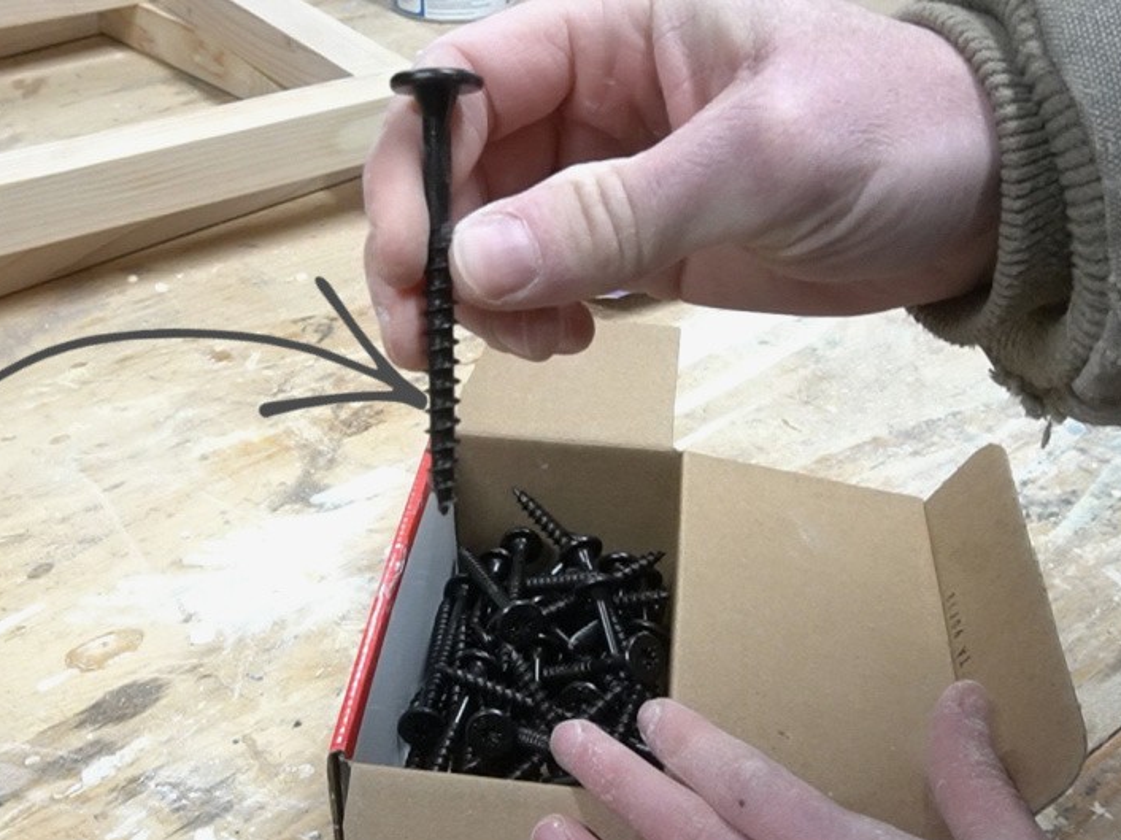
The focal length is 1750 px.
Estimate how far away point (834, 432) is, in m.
0.506
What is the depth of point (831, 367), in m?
0.534
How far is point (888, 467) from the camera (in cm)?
49.1
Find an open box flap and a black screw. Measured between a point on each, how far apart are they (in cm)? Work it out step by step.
Open box flap: pixel (1007, 624), depth ≈ 38.1 cm
Black screw: pixel (439, 277), depth ≈ 34.0 cm
Difference across the image ≈ 14.1 cm
Depth difference = 38.1 − 34.0 = 4.1 cm
Total distance = √(difference across the image² + depth difference²) = √(14.1² + 4.1²) = 14.7 cm
